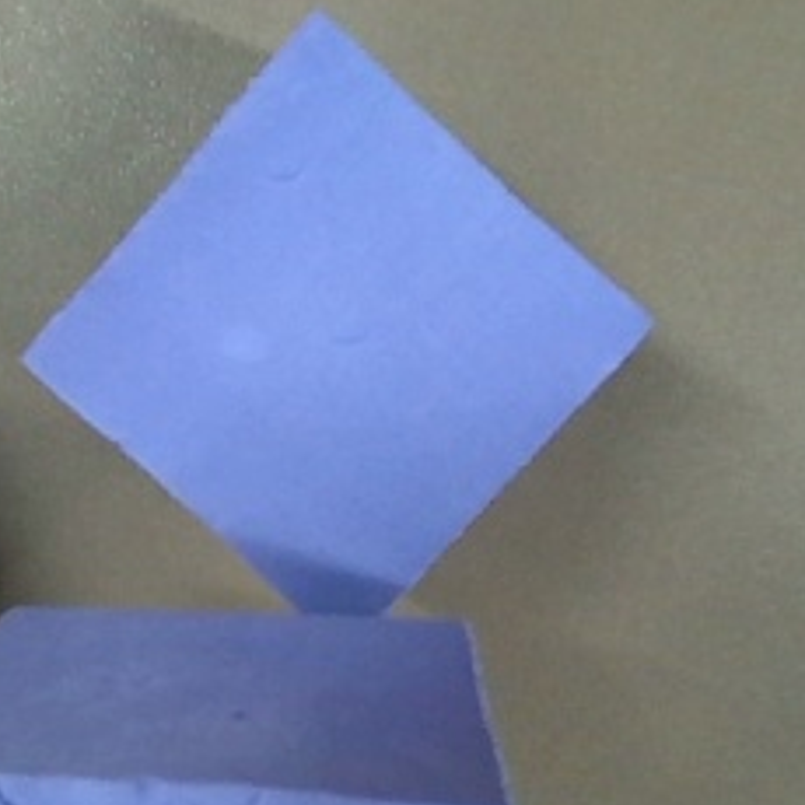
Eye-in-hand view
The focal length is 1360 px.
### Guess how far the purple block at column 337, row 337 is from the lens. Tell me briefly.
Depth: 17.8 cm.

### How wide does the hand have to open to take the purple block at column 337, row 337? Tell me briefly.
I'd put it at 5.8 cm.

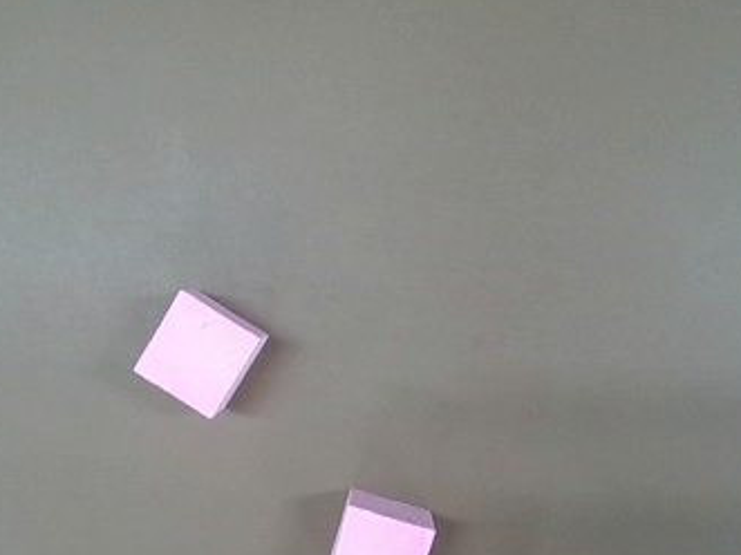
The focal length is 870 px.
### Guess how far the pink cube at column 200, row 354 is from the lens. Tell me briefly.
Depth: 56.5 cm.

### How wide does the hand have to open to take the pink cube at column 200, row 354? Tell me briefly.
I'd put it at 6.2 cm.

